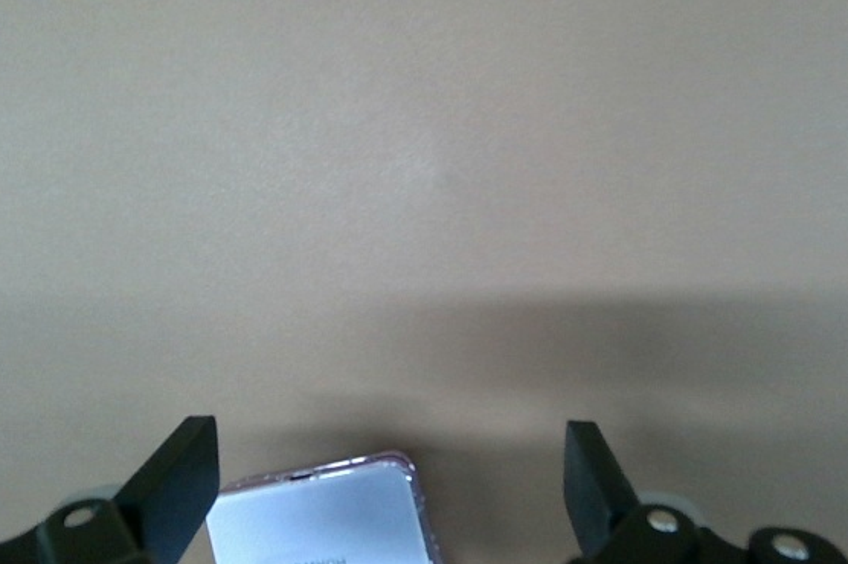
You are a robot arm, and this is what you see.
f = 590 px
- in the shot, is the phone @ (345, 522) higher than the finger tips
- No.
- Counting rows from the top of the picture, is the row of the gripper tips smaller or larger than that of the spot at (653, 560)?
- The row number is smaller for the gripper tips.
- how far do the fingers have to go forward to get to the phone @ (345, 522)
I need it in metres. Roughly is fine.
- Estimated 0.03 metres.
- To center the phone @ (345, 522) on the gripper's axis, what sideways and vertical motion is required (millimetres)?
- Shift 19 millimetres to the left and 47 millimetres down.
